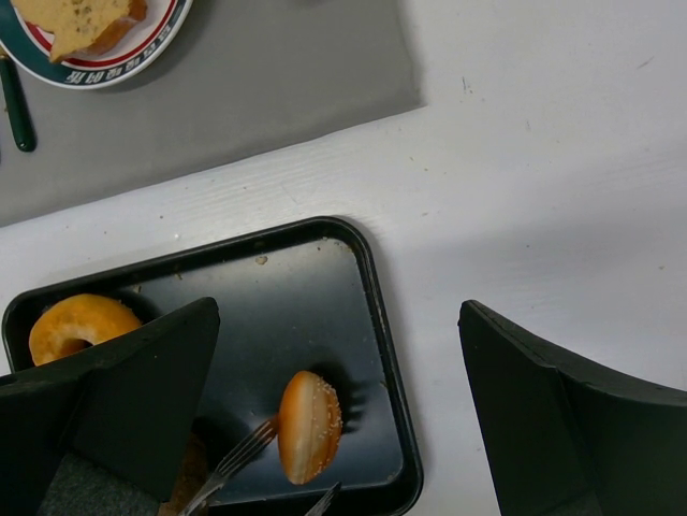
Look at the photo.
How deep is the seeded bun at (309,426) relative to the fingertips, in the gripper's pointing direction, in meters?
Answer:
Approximately 0.019 meters
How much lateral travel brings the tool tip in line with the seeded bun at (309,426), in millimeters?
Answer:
26 millimeters left
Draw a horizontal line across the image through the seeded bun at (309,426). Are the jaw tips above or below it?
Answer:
Above
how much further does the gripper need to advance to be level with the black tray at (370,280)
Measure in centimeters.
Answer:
Approximately 10.6 centimeters
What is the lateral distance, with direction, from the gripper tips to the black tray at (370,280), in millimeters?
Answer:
18 millimeters right
